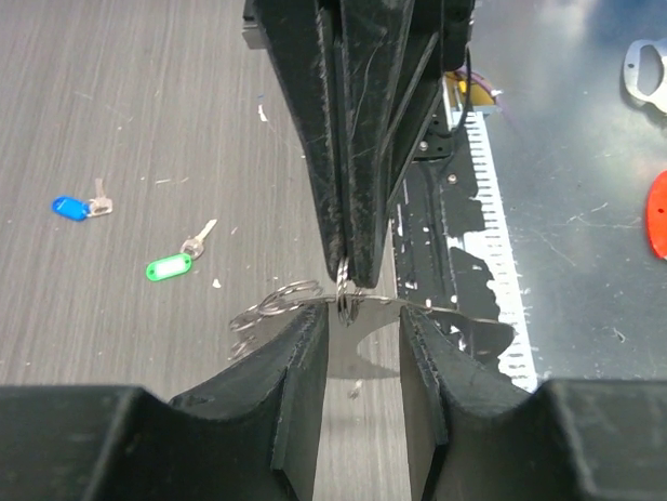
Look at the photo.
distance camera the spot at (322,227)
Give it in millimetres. The depth is 132 millimetres.
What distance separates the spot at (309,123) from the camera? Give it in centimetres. Somewhere near 11.9 centimetres.
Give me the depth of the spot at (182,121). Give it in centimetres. Roughly 60.6 centimetres.
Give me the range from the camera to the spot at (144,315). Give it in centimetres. Approximately 49.8 centimetres.
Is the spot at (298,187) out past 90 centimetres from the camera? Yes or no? No
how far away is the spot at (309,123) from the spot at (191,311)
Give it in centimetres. About 41.3 centimetres apart.
